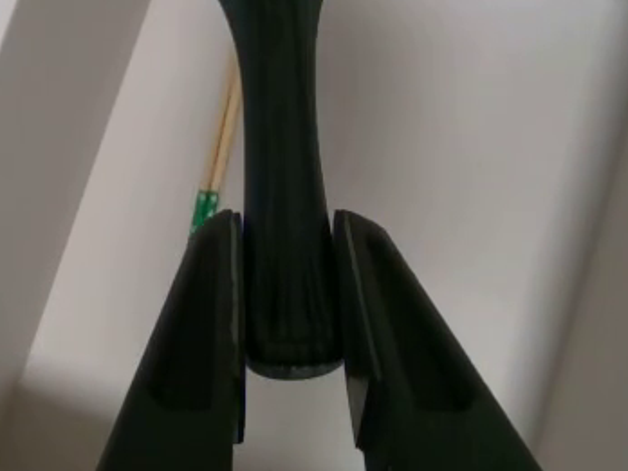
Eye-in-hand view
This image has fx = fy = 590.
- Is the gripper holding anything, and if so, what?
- Yes, it is holding a smooth, dark object that looks like the handle of a utensil.
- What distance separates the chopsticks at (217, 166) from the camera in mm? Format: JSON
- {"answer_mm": 395}
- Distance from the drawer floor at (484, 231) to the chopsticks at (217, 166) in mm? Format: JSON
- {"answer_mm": 183}
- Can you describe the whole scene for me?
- Two dark gripper fingers hold a smooth, dark handle-like object with a rounded end. Behind it is a pale surface with raised sides, like the inside of a drawer or box. A pair of light wooden sticks with green ends, which look like chopsticks, lies partly hidden behind the dark object.
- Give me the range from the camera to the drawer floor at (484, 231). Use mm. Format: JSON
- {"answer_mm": 407}
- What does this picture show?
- It shows a dark gripper holding a dark handle-like object above a pale, drawer-like space where a pair of wooden sticks with green ends is lying.
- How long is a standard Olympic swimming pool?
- An Olympic swimming pool is 50 metres long.
